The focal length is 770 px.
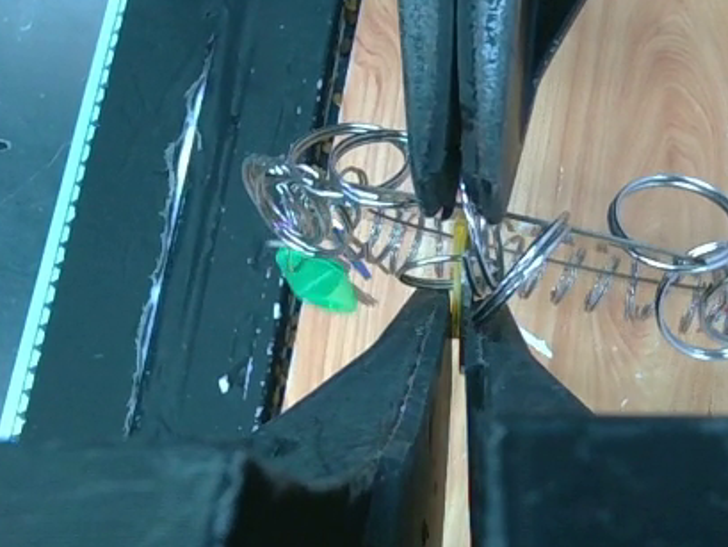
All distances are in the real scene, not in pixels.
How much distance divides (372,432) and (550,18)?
78 millimetres

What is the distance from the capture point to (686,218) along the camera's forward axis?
0.351m

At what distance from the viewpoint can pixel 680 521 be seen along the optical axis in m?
0.031

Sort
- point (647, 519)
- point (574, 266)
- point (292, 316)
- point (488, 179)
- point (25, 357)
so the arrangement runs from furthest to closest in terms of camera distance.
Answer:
point (25, 357) → point (292, 316) → point (574, 266) → point (488, 179) → point (647, 519)

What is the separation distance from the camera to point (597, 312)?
0.355 m

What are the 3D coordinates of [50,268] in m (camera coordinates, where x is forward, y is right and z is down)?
(0.422, -0.157, -0.004)

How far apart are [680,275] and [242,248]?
0.217 metres

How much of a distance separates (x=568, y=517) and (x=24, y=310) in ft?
1.405

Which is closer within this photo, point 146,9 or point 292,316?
point 292,316

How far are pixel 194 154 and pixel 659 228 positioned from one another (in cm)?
24.1

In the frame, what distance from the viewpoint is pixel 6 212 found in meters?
0.433

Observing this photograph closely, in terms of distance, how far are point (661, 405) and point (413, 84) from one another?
0.287m

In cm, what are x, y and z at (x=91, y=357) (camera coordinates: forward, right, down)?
(40.8, -13.1, 4.0)

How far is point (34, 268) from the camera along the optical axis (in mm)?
424

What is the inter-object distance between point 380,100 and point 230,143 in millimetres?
81

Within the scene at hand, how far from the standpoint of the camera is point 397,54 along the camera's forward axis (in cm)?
40.0

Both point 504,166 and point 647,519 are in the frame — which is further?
point 504,166

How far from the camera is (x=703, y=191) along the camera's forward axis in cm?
34.7

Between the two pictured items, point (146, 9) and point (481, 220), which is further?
point (146, 9)

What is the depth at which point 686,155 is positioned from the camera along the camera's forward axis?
35.5 centimetres

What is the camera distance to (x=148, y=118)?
1.387ft

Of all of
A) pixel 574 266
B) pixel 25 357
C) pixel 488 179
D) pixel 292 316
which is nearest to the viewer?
pixel 488 179

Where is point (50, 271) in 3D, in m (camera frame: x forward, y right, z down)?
(0.422, -0.157, -0.002)
